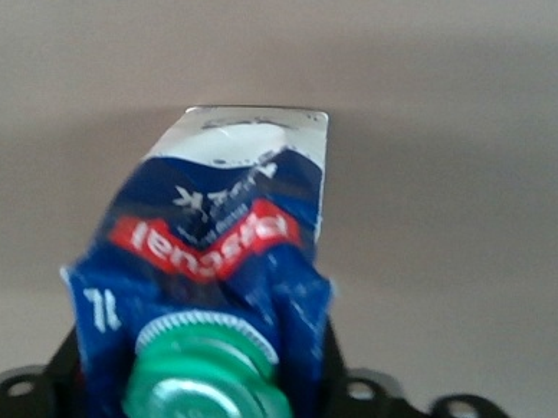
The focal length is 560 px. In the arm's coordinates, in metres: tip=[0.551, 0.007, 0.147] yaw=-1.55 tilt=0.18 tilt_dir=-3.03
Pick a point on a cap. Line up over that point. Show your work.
Cap: at (209, 411)
Spot straight below the gripper: (218, 170)
Offset right in the image ≈ 0.002 m
Offset up in the image ≈ 0.024 m, after correcting for the viewing angle (in raw pixels, the point is below the landing spot)
Image right, in the arm's axes = (cos(yaw), sin(yaw)) = (cos(-1.55), sin(-1.55)) = (0.021, -1.000)
Image up, in the arm's axes = (-sin(yaw), cos(yaw)) = (1.000, 0.021)
Move = offset right × image right + offset up × image up = 0.002 × (0.021, -1.000) + 0.024 × (1.000, 0.021) = (0.024, -0.001) m
New position = tip + move = (0.551, 0.007) + (0.024, -0.001) = (0.575, 0.006) m
Length of the move = √(0.024² + (-0.001)²) = 0.024 m
Lined up already (within 0.02 m)? 0.024 ≥ 0.02, so no
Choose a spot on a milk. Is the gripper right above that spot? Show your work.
Milk: at (222, 223)
Spot straight below the gripper: (218, 170)
Offset right in the image ≈ 0.005 m
Offset up in the image ≈ 0.043 m, after correcting for the viewing angle (in raw pixels, the point is below the landing spot)
Image right, in the arm's axes = (cos(yaw), sin(yaw)) = (cos(-1.55), sin(-1.55)) = (0.021, -1.000)
Image up, in the arm's axes = (-sin(yaw), cos(yaw)) = (1.000, 0.021)
Move = offset right × image right + offset up × image up = 0.005 × (0.021, -1.000) + 0.043 × (1.000, 0.021) = (0.043, -0.004) m
New position = tip + move = (0.551, 0.007) + (0.043, -0.004) = (0.594, 0.003) m
Length of the move = √(0.043² + (-0.004)²) = 0.043 m
Lined up (within 0.02 m)? 0.043 ≥ 0.02, so no
